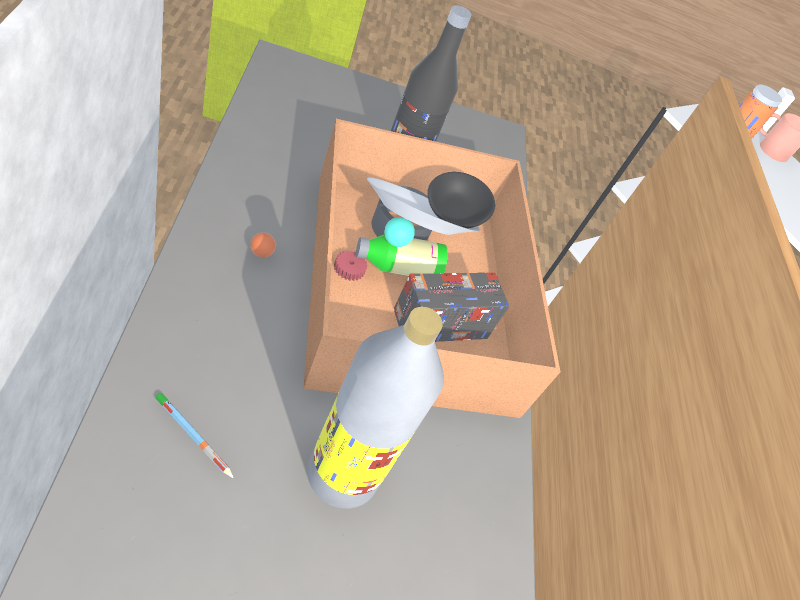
[INFO] the ball at 399,232 depth (from camera) (millimetres): 971
[INFO] depth gap the box at 455,302 vs the point at 355,482 (millimetres): 187
[INFO] the bottle at 404,256 distance from lens (millimetres): 1007
[INFO] the ball at 399,232 distance from the bottle at 404,256 (millimetres): 48
[INFO] range to the point at 560,276 (millimetres): 2571
[INFO] depth at the point at 437,75 (millimetres): 1030
